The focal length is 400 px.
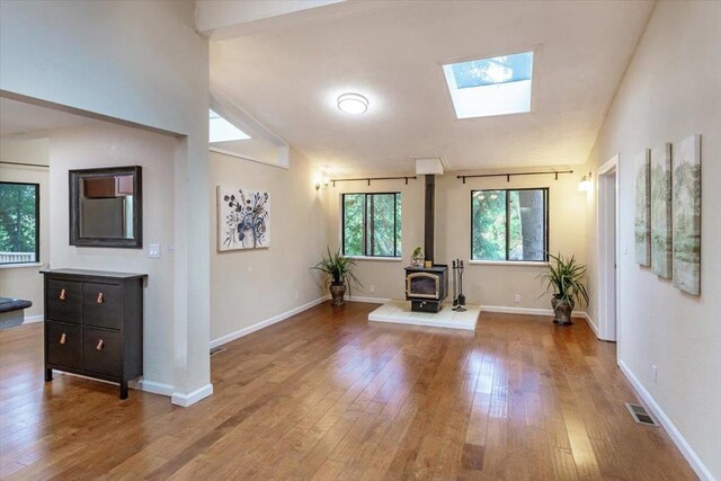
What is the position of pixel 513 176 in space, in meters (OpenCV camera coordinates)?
(2.44, -1.03, 6.42)

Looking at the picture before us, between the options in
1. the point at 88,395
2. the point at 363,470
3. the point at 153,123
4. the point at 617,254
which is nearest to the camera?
the point at 363,470

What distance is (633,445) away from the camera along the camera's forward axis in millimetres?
2510

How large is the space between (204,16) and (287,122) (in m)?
2.19

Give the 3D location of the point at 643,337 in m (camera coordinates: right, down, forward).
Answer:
(2.29, 0.78, 3.23)

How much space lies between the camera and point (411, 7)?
312 centimetres

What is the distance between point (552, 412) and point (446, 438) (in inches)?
36.9

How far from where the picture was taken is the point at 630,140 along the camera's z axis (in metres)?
3.62

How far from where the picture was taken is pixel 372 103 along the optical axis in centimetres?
464

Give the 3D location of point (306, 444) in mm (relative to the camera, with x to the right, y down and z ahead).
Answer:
(-337, 1283, 2523)

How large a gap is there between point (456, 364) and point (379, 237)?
3.64m

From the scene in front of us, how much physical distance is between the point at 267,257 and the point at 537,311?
168 inches

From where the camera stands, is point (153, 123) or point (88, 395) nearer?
point (153, 123)

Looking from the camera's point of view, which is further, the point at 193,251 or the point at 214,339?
the point at 214,339

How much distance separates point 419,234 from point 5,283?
6.24 m

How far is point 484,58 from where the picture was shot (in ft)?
12.3

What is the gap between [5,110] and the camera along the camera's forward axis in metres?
3.50

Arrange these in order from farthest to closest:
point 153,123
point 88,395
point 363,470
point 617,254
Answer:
point 617,254, point 88,395, point 153,123, point 363,470

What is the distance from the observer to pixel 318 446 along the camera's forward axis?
8.21ft

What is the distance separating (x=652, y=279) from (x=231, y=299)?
4.18 metres

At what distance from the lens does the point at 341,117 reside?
5043 millimetres

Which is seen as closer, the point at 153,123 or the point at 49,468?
the point at 49,468

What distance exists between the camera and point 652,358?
9.91 ft
